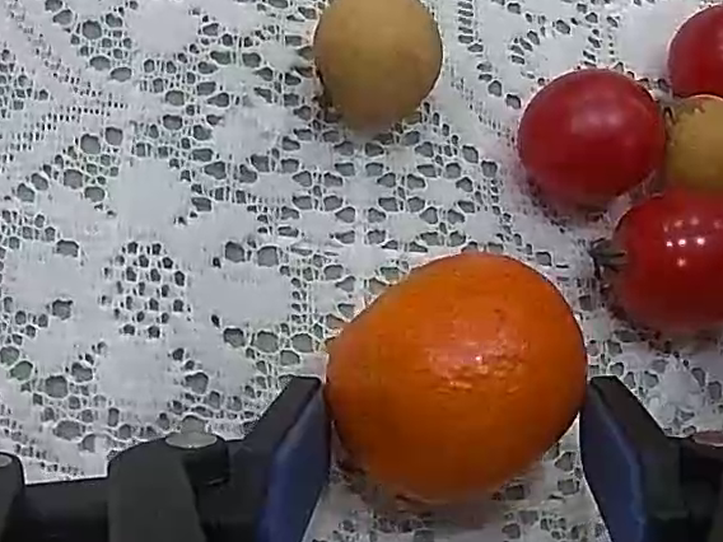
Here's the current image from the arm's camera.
**Question:** Suppose both were swapped for identical balls at the same spots. Which ball would appear tinier, the brownish round fruit seen at x=712, y=149 or the orange seen at x=457, y=379?
**Answer:** The brownish round fruit

**Question:** To check whether a tray fits between them, you run a ruler from the orange seen at x=457, y=379 toward the brownish round fruit seen at x=712, y=149. Which way in the picture does it point, left or right?
**Answer:** Right

**Question:** Were this image turned on its side counterclockwise, would the orange seen at x=457, y=379 be shown above or below the red fruit seen at x=676, y=265?
**Answer:** Below

**Question:** If the brownish round fruit seen at x=712, y=149 were nudged toward the picture's centre line, which way would it travel, right or left?
**Answer:** Left

**Question:** If y grows downward from the top of the photo, does the brownish round fruit seen at x=712, y=149 have a smaller y than the red fruit seen at x=676, y=265?
**Answer:** Yes

